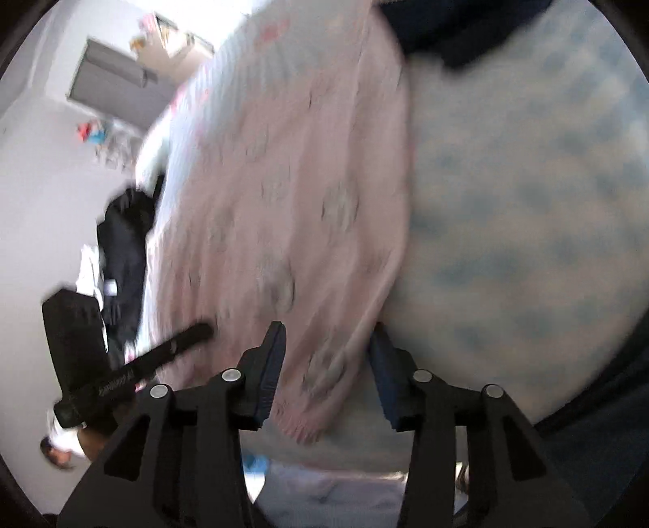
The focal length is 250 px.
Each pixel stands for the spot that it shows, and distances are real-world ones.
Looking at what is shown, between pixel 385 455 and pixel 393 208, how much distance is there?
0.13m

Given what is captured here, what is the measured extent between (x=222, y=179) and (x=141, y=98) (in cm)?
226.2

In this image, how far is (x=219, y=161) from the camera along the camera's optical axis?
28.8 cm

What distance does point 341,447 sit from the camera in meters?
0.11

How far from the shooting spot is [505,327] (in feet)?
0.26

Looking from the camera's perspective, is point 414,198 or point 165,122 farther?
point 165,122

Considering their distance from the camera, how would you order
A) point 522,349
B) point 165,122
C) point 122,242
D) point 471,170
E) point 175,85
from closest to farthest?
point 522,349
point 471,170
point 122,242
point 165,122
point 175,85

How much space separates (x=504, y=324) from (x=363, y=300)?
2.68 inches

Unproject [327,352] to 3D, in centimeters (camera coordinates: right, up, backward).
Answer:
(0.2, -4.4, -12.4)

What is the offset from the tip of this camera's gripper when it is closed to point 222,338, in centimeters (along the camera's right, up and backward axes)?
(-8.5, -2.2, -5.7)

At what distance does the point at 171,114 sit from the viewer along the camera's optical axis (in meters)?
0.75

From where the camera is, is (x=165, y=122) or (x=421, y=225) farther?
(x=165, y=122)

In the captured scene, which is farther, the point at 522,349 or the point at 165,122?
the point at 165,122

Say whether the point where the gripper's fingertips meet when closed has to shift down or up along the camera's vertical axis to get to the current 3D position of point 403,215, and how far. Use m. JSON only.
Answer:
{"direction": "up", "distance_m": 0.062}

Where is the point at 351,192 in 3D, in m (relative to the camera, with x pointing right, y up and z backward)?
(0.015, 0.044, -0.142)

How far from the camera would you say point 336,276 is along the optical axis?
0.438ft

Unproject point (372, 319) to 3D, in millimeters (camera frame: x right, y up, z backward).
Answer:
(22, -24, -113)

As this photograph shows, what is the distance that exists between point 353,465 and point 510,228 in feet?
0.46

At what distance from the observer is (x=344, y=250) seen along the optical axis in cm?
13.5

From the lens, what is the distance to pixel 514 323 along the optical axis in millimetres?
78

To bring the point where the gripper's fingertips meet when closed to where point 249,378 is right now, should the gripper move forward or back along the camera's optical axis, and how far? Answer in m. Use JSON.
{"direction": "back", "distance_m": 0.057}

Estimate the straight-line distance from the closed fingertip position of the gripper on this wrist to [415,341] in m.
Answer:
0.05

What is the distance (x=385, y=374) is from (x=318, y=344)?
55mm

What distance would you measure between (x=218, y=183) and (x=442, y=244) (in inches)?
10.16

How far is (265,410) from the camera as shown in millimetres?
66

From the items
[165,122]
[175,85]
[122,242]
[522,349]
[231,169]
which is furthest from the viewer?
[175,85]

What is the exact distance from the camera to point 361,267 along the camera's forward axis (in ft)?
0.41
